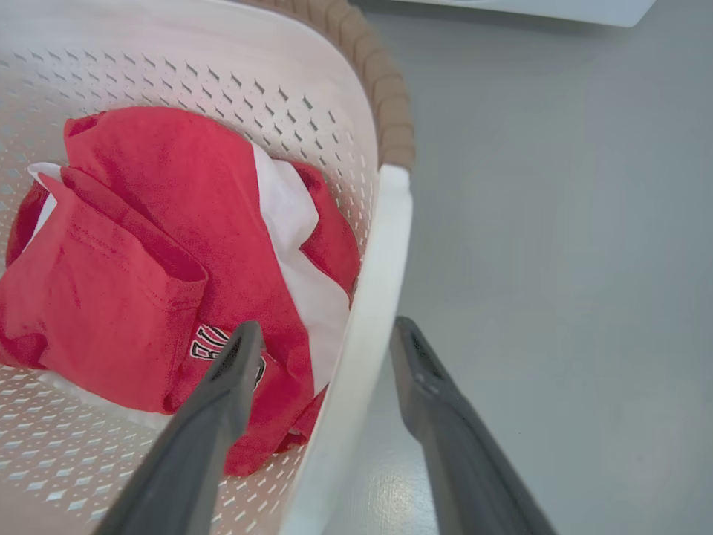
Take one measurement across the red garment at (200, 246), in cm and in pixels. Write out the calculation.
Physical span ≈ 15.5 cm
Edge pixels: (123, 405), (250, 145)
Span in the image = √((250 − 123)² + (405 − 145)²) = 289 px
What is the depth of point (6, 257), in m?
0.237
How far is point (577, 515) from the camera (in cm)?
21.8
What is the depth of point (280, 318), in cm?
18.0
